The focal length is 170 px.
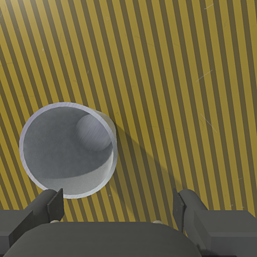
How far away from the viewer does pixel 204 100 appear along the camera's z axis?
189mm

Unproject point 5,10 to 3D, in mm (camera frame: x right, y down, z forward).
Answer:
(-132, -128, 183)

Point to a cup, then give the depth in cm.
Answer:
(69, 149), 17.8 cm

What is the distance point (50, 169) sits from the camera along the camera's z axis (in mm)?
142

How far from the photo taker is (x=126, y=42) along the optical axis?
0.599 feet

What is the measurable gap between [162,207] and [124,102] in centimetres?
13.8

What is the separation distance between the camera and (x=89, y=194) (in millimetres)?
126

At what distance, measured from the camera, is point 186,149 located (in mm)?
198

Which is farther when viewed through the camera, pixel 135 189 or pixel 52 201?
pixel 135 189

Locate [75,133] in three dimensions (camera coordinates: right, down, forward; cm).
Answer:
(-6.1, 0.6, 19.7)

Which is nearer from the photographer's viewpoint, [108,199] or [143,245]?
[143,245]

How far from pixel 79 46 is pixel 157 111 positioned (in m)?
0.11

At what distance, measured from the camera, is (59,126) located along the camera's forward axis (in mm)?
161

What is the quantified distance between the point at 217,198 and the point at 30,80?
26.1 cm

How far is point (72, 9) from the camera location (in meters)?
0.18

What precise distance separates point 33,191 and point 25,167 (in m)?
0.12

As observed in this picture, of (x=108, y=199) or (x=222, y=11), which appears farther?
(x=108, y=199)

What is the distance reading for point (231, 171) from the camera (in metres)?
0.20
